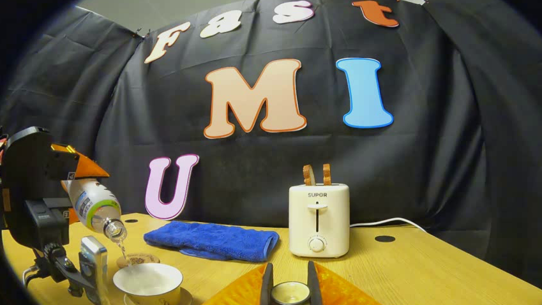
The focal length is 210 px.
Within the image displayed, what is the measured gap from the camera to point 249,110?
2.382 ft

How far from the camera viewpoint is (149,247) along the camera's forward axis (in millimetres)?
404

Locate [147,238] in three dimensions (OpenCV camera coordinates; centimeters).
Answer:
(-33.0, 23.6, 41.5)

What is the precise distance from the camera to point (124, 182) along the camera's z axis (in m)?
0.82

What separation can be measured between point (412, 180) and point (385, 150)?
14.0 centimetres

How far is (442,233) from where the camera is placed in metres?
0.43

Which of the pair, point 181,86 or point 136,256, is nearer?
point 136,256

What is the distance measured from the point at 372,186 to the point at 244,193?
0.45 metres

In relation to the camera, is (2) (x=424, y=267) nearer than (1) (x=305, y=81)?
Yes

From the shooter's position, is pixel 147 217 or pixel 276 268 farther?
pixel 147 217

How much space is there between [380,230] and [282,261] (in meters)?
0.35

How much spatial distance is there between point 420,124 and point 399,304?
1.910 ft

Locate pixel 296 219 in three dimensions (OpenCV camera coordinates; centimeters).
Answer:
(5.1, 15.7, 39.6)

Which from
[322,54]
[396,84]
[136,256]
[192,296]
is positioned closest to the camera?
[192,296]

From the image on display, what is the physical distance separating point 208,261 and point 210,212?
428 millimetres

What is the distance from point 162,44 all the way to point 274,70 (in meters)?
0.80

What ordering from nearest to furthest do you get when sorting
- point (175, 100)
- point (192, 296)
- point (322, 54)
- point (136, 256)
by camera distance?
point (192, 296) → point (136, 256) → point (322, 54) → point (175, 100)

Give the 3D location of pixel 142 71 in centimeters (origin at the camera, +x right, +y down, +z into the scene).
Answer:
(-71.9, -52.9, 89.5)

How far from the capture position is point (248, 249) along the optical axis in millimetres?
379

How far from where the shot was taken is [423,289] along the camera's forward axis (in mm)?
166

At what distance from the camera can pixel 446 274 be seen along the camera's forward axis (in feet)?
0.60

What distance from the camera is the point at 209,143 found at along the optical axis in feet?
2.53

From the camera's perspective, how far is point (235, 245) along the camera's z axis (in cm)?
39.6
